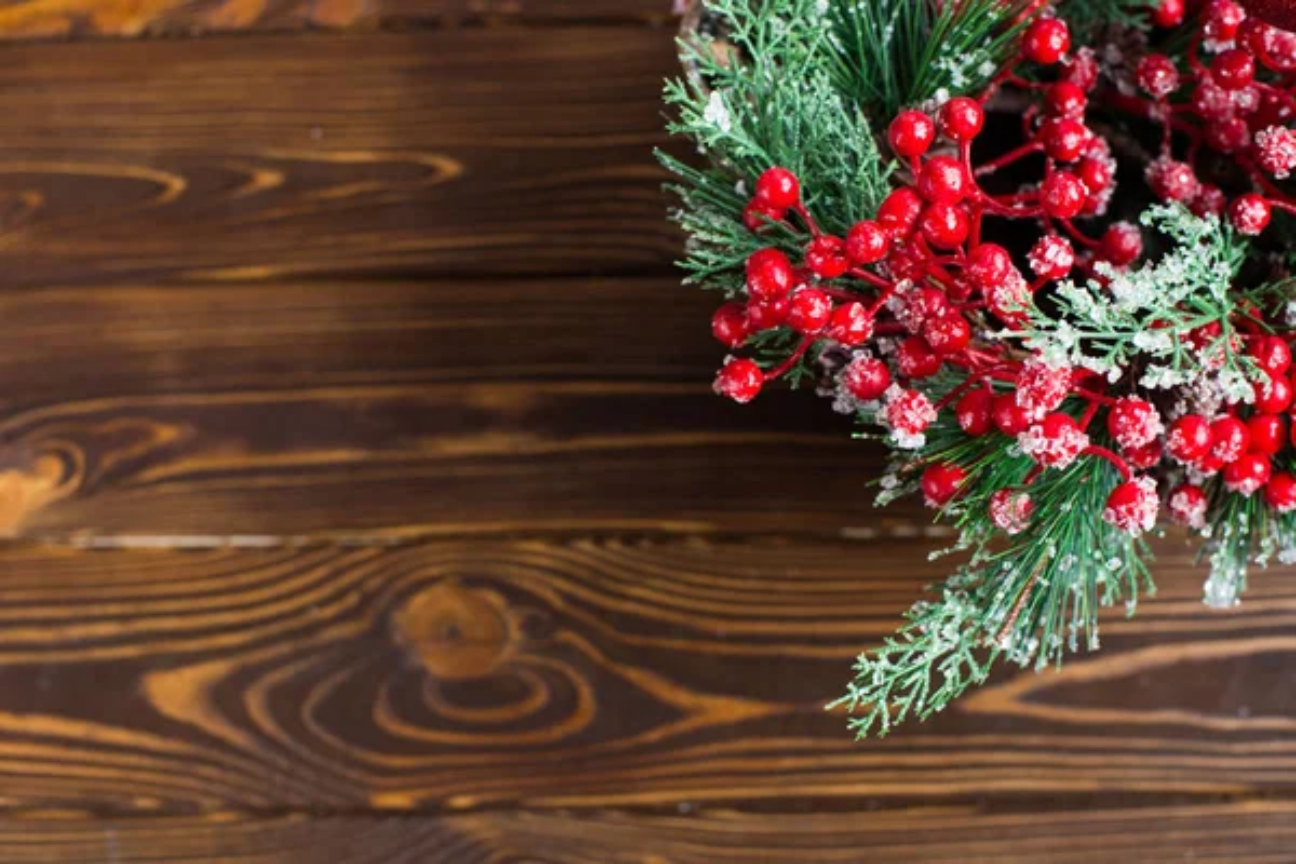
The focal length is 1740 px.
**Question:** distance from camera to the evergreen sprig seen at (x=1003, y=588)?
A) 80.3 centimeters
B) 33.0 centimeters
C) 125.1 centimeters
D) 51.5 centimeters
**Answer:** D

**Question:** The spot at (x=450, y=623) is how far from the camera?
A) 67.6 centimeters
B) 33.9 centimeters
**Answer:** A

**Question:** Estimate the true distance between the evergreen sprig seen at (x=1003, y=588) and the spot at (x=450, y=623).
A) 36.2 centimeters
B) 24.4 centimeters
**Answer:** B

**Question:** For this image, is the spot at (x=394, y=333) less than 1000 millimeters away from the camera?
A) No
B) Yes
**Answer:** B

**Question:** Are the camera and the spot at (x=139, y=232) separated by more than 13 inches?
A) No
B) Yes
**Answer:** B

